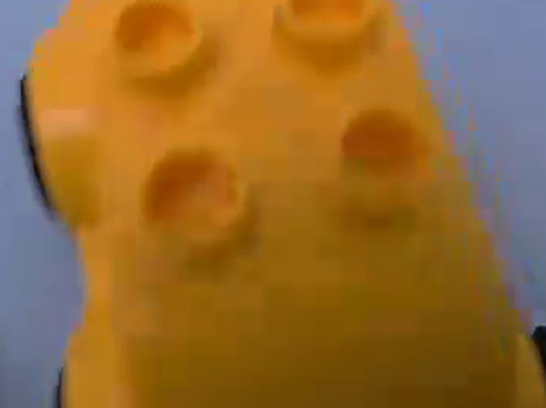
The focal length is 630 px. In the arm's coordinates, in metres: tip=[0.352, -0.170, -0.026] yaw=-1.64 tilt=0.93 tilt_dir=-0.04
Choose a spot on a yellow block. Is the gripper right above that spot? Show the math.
Yellow block: at (299, 333)
Where the gripper would land: (218, 367)
Gap right in the picture ≈ 0.010 m
Gap up in the picture ≈ -0.002 m
Picture right, in the arm's axes = (cos(yaw), sin(yaw)) = (cos(-1.64), sin(-1.64)) = (-0.069, -0.998)
Picture up, in the arm's axes = (-sin(yaw), cos(yaw)) = (0.998, -0.069)
Move = gap right × picture right + gap up × picture up = 0.010 × (-0.069, -0.998) + (-0.002) × (0.998, -0.069) = (-0.003, -0.010) m
New position = tip + move = (0.352, -0.170) + (-0.003, -0.010) = (0.349, -0.180) m
Distance to move = √((-0.003)² + (-0.010)²) = 0.010 m
Lined up (within 0.02 m)? 0.010 < 0.02, so yes
